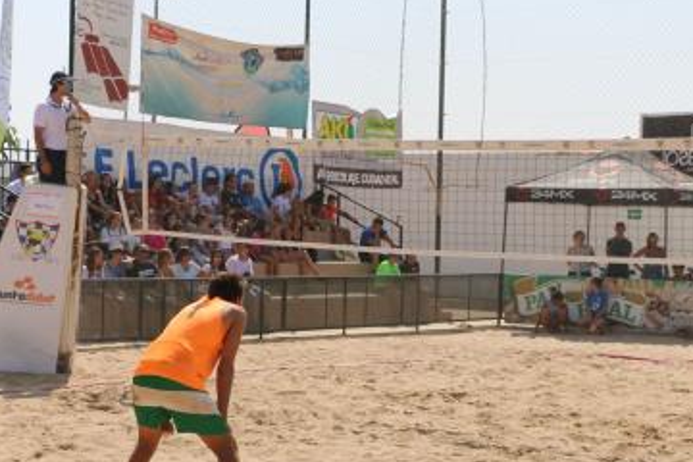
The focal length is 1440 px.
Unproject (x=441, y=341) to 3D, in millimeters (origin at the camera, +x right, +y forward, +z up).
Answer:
(1072, 16185, -1246)

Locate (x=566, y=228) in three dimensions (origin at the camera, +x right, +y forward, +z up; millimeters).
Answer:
(3327, 21795, 42)

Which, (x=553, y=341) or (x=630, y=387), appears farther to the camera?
(x=553, y=341)

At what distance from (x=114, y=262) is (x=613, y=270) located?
7.36 m

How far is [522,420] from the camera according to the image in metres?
9.78

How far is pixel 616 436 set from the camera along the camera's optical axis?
9.22 m

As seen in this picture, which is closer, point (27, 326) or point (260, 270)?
point (27, 326)

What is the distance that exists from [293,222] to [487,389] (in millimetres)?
7578

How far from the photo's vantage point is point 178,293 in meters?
14.8

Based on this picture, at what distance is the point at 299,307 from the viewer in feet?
53.0

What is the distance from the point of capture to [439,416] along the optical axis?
32.6 ft

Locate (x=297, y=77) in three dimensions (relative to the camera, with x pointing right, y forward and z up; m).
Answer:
(-0.68, 19.95, 2.11)

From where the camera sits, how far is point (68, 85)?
1140 cm

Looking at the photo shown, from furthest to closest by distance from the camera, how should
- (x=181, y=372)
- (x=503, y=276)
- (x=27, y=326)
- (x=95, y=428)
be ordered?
(x=503, y=276) > (x=27, y=326) > (x=95, y=428) > (x=181, y=372)

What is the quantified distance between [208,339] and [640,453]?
346 cm

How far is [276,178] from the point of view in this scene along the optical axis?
67.7 ft

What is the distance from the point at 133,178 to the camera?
1823 centimetres

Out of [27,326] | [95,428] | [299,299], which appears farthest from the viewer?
[299,299]

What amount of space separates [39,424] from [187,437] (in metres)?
1.13

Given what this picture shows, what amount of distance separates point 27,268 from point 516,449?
4.83 meters

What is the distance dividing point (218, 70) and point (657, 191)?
600 centimetres

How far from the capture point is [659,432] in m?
9.38

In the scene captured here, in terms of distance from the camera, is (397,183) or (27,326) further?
(397,183)
